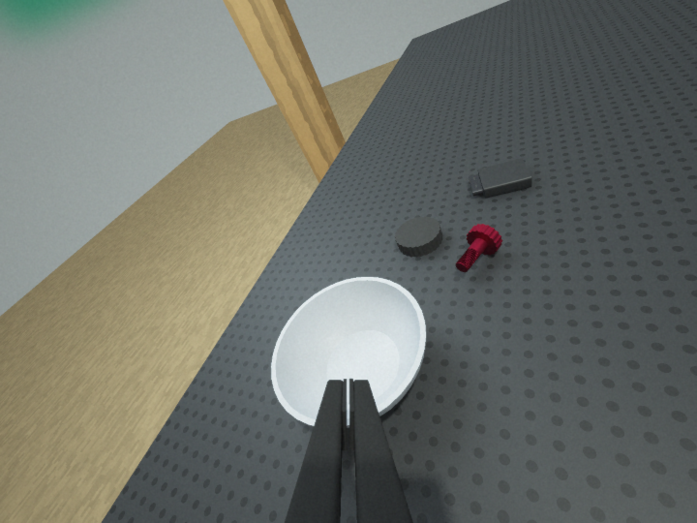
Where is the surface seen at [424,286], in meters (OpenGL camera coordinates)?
(0.058, -0.019, -0.239)

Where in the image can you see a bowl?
(349,345)

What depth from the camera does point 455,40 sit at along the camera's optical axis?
0.67 metres

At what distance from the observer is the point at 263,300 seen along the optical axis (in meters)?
0.30

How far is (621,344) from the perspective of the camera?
0.532 feet

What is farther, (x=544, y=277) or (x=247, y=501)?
(x=544, y=277)

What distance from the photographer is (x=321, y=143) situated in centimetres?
158.3

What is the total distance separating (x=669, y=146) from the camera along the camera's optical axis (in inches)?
9.46

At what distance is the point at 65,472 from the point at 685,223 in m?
2.06

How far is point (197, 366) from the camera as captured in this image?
1492mm

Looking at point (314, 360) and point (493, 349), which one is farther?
point (314, 360)

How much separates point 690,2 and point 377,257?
51.1 centimetres

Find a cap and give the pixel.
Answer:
(418, 236)

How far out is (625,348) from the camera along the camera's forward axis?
160mm

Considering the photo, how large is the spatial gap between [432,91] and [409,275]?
401mm

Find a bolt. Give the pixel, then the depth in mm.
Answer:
(480, 243), 225 mm

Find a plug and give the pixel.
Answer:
(500, 178)

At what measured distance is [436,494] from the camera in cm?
14.9

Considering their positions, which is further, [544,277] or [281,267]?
[281,267]

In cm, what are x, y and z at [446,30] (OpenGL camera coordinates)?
(23.7, 55.7, -75.9)

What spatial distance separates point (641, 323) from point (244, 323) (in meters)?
0.28
